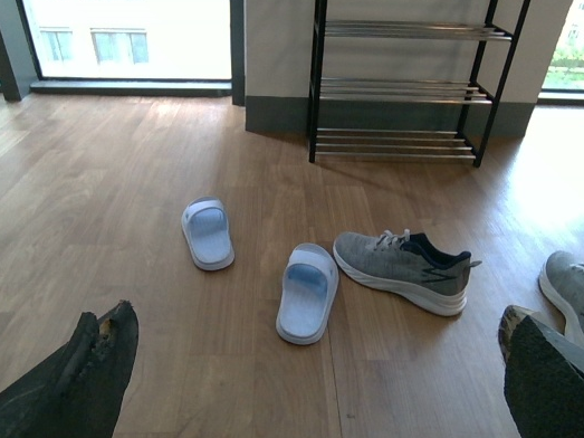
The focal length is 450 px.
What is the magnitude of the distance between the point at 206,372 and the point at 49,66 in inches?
69.99

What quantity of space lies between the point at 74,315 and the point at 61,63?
1615 mm

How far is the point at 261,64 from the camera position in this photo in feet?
4.517

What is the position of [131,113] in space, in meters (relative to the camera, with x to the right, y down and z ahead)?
(-0.596, -0.390, 1.622)

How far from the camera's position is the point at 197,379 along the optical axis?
25.85 inches

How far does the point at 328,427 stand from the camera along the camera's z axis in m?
0.603

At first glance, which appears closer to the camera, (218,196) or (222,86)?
(218,196)

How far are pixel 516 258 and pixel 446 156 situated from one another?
0.500 meters

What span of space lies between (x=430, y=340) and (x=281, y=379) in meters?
0.257

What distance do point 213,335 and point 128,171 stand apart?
0.677m

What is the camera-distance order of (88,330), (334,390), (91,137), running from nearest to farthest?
(88,330) < (334,390) < (91,137)

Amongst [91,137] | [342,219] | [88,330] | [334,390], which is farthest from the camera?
[91,137]

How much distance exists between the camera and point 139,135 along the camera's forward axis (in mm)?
1442

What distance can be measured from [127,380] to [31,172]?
1319 mm

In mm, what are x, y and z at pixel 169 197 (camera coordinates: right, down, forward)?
(-308, -54, 1102)

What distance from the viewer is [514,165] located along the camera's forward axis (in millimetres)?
1301

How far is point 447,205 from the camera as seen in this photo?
1.101 metres

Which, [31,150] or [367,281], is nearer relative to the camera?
[367,281]

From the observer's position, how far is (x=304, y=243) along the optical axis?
3.089 feet

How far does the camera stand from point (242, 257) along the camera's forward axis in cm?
89.5

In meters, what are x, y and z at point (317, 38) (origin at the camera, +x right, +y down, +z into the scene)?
(0.072, -0.508, 1.257)

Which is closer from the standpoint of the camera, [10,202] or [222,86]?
[10,202]

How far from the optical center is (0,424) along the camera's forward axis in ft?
0.202
